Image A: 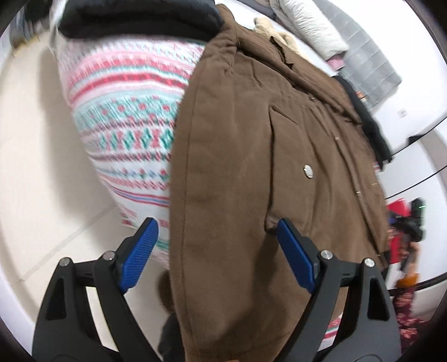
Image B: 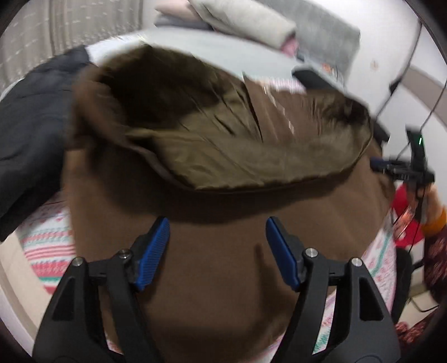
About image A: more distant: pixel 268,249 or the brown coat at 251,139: The brown coat at 251,139.
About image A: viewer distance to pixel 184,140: 0.116 metres.
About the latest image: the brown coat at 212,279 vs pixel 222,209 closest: The brown coat at 212,279.
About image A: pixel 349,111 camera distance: 0.363 metres.
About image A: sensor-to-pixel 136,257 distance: 0.077 metres.
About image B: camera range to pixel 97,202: 0.122 metres.
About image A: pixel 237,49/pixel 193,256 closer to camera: Pixel 193,256.
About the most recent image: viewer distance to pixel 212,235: 0.130 metres.
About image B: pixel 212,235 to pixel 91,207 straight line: 0.109 metres.
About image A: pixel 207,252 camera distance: 0.097 metres.
